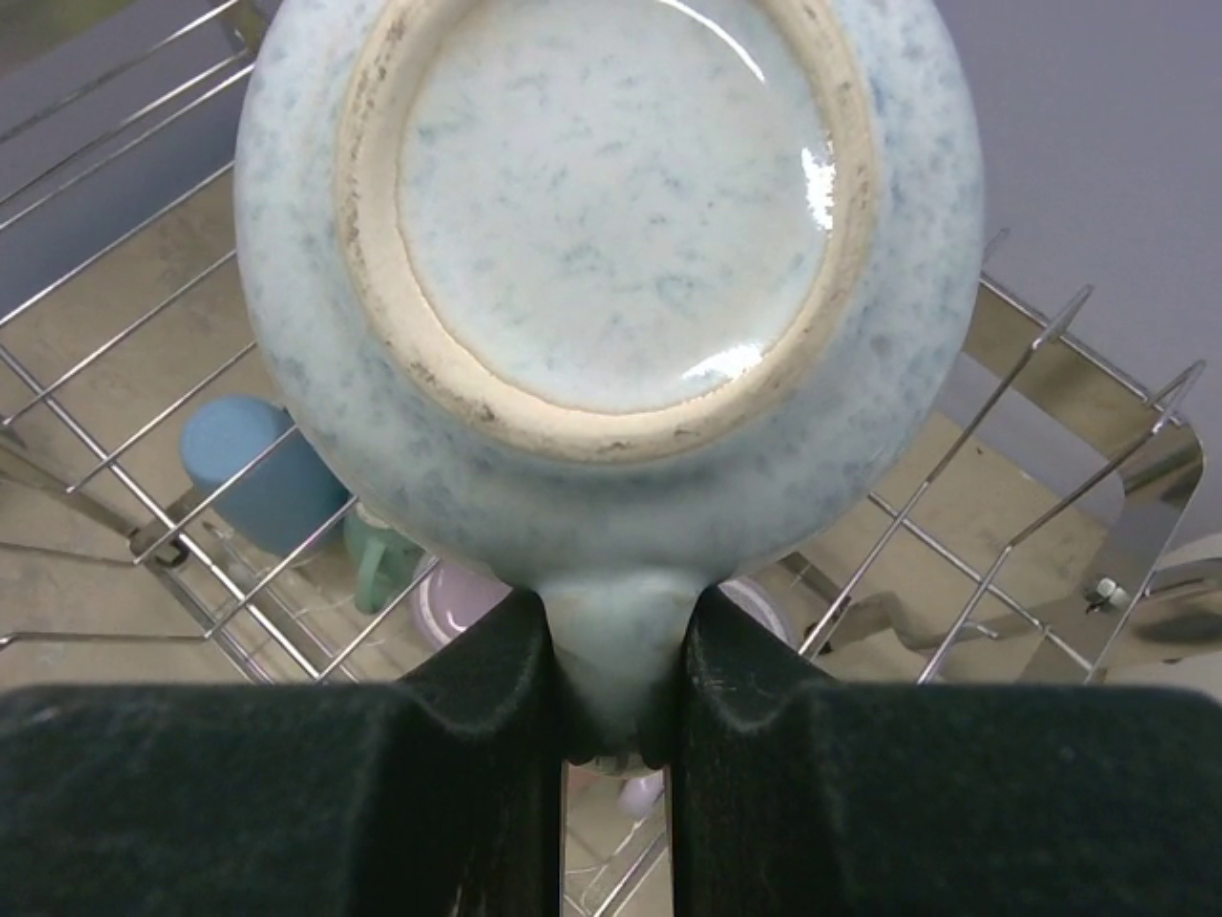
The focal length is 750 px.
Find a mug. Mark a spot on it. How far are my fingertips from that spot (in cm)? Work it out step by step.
Where the fingertips would meet: at (618, 548), depth ~ 15.0 cm
Mug: at (384, 554), depth ~ 44.3 cm
Ahead = object depth - fingertip depth = 44.3 - 15.0 = 29.3 cm
Right of the fingertips ~ -14.0 cm
Down from the fingertips ~ 3.5 cm
Distance = sqrt(ahead**2 + right**2 + down**2) = sqrt(29.3**2 + (-14.0)**2 + 3.5**2) = 32.7 cm
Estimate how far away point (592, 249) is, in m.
0.09
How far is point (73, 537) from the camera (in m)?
0.52
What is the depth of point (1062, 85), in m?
0.37
